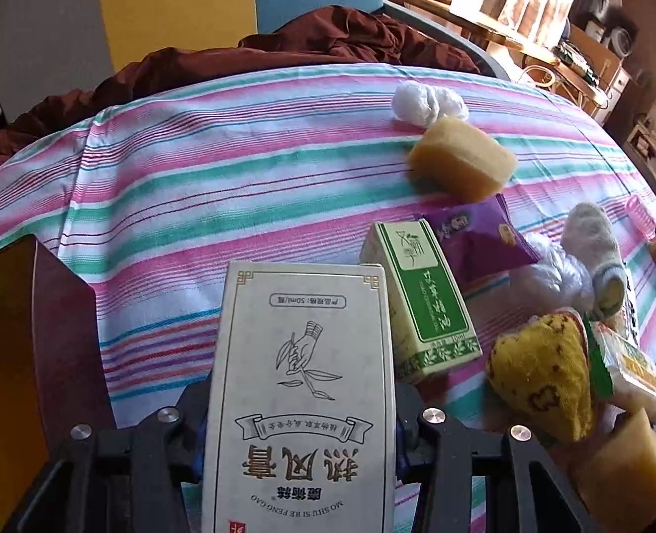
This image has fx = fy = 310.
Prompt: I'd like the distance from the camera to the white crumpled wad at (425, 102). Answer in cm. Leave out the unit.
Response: 21.3

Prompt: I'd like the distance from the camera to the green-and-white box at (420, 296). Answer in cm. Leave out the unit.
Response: 12.1

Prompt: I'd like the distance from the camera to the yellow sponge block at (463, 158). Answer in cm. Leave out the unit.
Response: 17.9

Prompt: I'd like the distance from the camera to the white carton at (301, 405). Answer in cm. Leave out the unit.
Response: 7.5

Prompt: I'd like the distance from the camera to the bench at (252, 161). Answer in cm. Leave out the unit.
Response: 19.2

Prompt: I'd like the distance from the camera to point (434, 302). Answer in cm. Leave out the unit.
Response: 12.1

